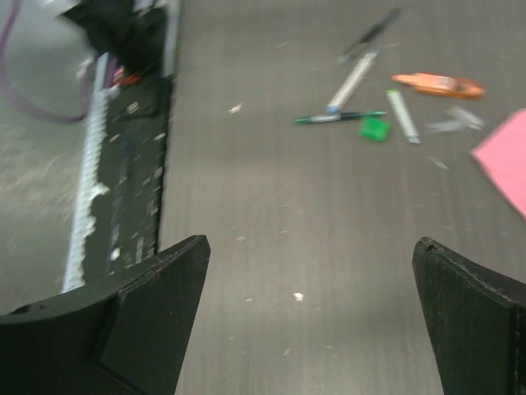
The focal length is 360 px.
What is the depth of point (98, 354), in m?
0.076
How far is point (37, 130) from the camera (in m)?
0.562
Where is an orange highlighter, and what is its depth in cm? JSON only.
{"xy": [433, 84], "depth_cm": 46.5}
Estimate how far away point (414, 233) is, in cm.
43.2
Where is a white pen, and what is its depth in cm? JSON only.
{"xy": [363, 66], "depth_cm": 49.3}
